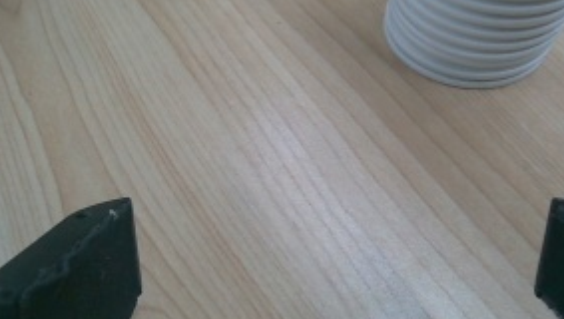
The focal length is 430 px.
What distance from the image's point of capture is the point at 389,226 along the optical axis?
0.148 meters

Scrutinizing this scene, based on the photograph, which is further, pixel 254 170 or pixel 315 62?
pixel 315 62

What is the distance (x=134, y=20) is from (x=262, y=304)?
0.152 metres

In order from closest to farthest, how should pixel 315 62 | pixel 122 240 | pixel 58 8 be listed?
pixel 122 240
pixel 315 62
pixel 58 8

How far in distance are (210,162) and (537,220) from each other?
4.72 inches

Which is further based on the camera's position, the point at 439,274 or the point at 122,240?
the point at 439,274

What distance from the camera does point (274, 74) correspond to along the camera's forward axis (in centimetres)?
19.1

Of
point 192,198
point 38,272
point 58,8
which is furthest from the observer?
point 58,8

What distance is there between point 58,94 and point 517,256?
192 millimetres

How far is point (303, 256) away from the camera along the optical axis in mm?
144

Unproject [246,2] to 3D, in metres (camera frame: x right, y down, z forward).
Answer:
(-0.017, -0.076, 0.219)

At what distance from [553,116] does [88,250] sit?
0.571 feet

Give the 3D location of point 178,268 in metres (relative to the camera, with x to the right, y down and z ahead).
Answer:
(-0.035, 0.036, 0.144)

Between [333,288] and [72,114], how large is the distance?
0.423ft

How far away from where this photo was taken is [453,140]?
166 mm

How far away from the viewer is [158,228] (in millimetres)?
153

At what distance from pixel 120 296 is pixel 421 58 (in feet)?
0.483

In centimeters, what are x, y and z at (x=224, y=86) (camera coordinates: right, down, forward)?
(-2.4, -3.1, 18.9)

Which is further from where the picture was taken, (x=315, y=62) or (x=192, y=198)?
(x=315, y=62)

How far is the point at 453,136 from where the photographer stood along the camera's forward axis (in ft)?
0.550

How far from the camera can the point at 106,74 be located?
0.645 ft

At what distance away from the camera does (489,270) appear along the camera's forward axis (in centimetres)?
13.7

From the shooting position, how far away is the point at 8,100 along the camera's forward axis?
0.191 metres
